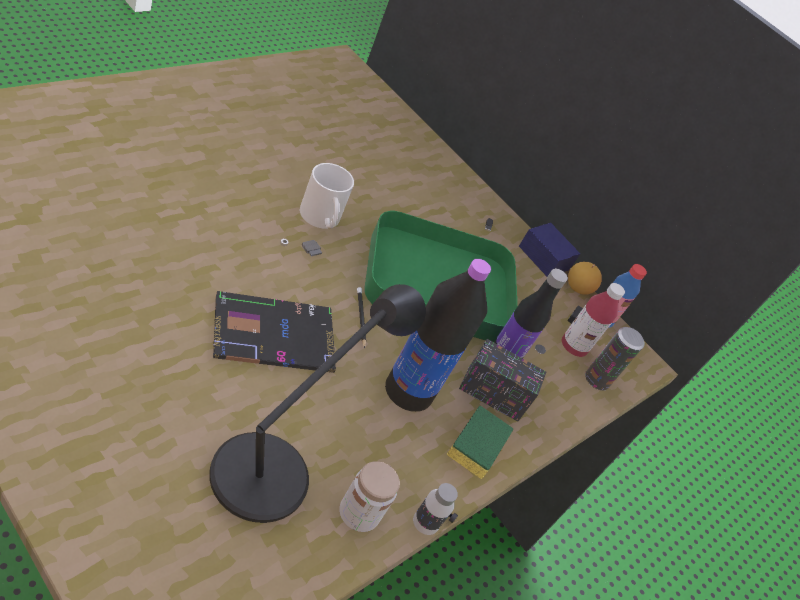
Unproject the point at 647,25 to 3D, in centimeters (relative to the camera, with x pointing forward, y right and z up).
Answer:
(166.9, 48.7, 54.1)

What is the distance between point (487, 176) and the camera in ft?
6.848

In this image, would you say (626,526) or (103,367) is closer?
(103,367)

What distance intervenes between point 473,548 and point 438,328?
1.241 meters

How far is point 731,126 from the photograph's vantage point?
5.265ft

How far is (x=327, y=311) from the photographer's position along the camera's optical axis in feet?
4.914

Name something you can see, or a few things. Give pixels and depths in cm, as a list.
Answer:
- bottle (531, 316): 146.3 cm
- jar (369, 496): 117.3 cm

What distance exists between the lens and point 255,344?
139.3 centimetres

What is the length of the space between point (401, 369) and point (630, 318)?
0.734 metres

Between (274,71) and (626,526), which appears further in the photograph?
(626,526)

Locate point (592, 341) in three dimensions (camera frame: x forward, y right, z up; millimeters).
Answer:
(1627, 370, -80)

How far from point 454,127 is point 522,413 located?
2.974 ft

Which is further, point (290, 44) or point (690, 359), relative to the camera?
point (290, 44)

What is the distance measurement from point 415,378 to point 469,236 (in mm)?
459

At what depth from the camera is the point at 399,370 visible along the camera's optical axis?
54.63 inches

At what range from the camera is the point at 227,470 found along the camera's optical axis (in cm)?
121.1

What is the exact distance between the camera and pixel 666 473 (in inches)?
109.43

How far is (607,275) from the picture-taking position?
6.271ft
